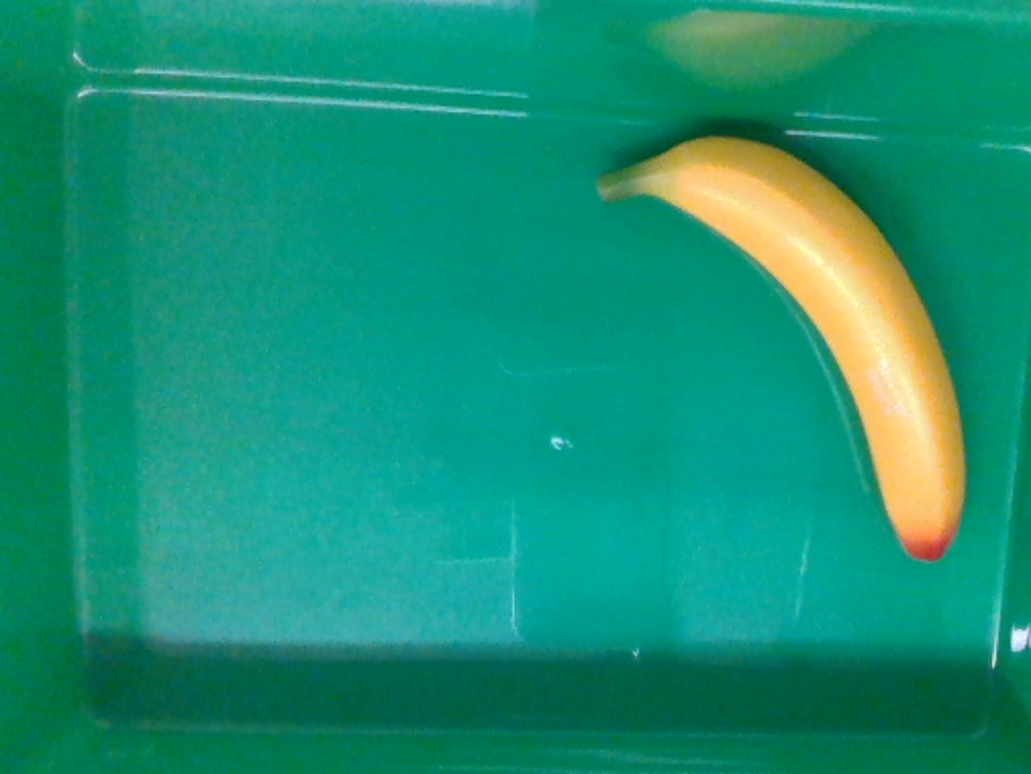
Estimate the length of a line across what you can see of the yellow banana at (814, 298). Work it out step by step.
Actual size ≈ 15.3 cm
Opposite edges: (680, 143), (965, 474)
Apparent size = √((965 − 680)² + (474 − 143)²) = 437 px
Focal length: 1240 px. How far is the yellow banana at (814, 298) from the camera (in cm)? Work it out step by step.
Depth = focal length × actual size / apparent size = 1240 × 15.3 / 437 = 43.4 cm
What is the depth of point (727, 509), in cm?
47.0
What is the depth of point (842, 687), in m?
0.485
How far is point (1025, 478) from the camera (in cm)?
47.2
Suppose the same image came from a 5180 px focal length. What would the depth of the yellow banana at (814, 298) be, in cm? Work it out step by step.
Depth = focal length × actual size / apparent size = 5180 × 15.3 / 437 = 181.4 cm
